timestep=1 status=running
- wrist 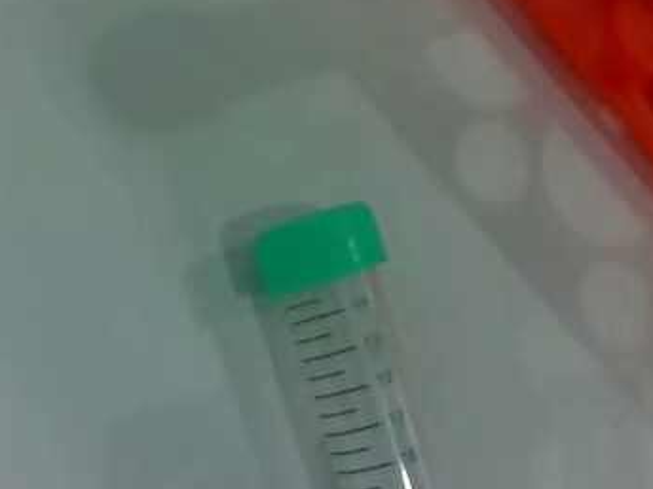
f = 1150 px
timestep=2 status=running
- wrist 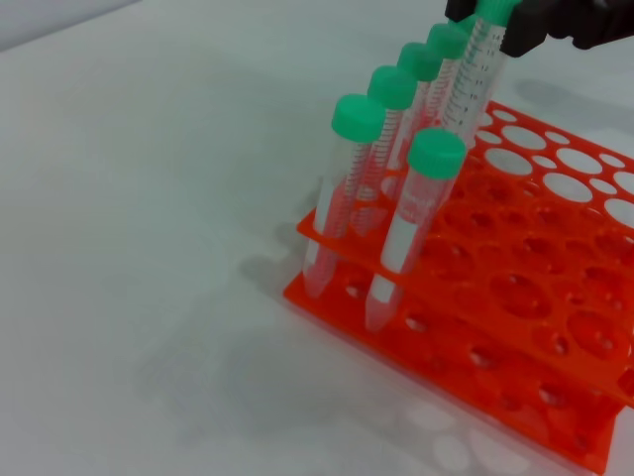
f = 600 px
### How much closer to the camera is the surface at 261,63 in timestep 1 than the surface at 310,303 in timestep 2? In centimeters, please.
10

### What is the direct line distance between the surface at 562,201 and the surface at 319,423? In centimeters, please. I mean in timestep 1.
7

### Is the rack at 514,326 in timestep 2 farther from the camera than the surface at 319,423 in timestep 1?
yep

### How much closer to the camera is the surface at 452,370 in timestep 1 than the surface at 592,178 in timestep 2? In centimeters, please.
16

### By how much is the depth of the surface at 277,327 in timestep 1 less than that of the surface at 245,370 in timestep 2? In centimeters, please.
8

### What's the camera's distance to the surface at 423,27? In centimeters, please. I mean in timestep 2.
63

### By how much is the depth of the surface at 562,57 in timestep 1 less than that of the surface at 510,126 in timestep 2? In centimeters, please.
17

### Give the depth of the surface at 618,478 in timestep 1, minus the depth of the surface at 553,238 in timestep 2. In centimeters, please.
-11

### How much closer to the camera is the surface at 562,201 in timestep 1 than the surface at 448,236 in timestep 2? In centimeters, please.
7

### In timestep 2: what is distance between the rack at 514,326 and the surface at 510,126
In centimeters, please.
19

